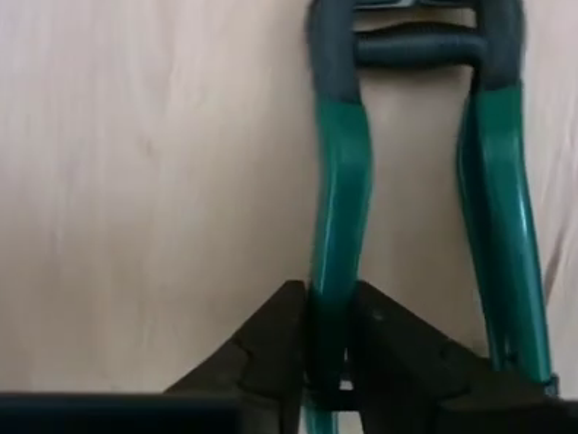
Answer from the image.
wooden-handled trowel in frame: N
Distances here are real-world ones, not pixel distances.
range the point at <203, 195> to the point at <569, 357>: 10.1 centimeters
